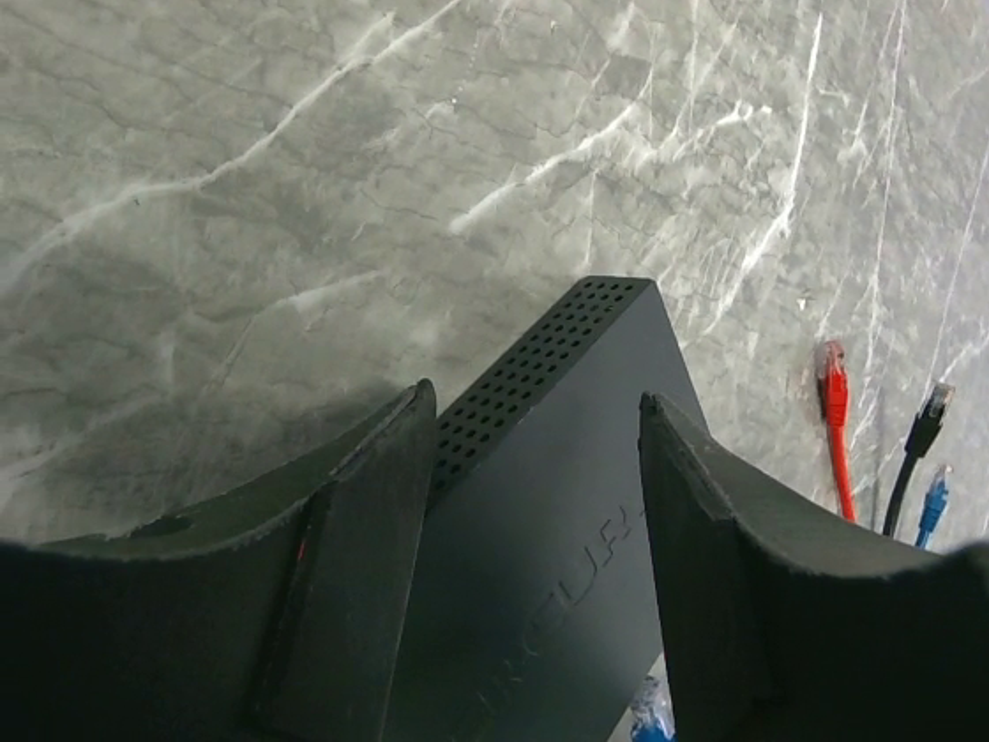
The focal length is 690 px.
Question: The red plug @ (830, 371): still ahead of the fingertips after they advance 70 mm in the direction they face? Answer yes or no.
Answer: yes

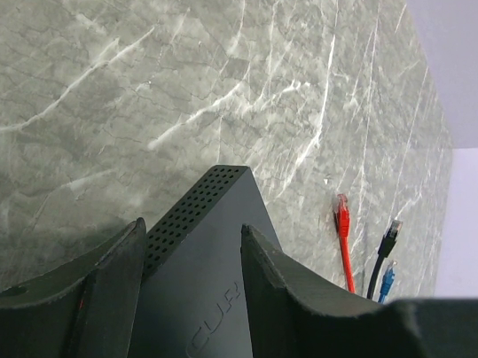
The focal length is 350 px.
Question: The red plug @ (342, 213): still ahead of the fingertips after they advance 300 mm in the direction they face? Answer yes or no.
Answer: no

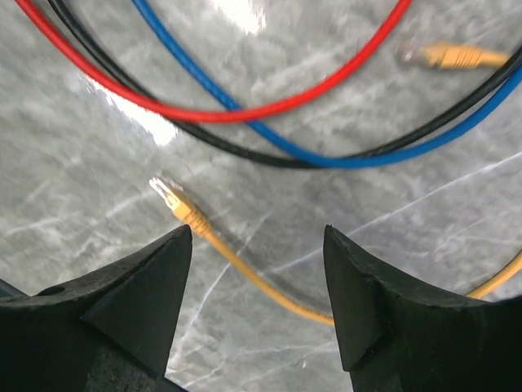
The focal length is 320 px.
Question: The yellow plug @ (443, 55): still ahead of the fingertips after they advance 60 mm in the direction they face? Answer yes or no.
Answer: yes

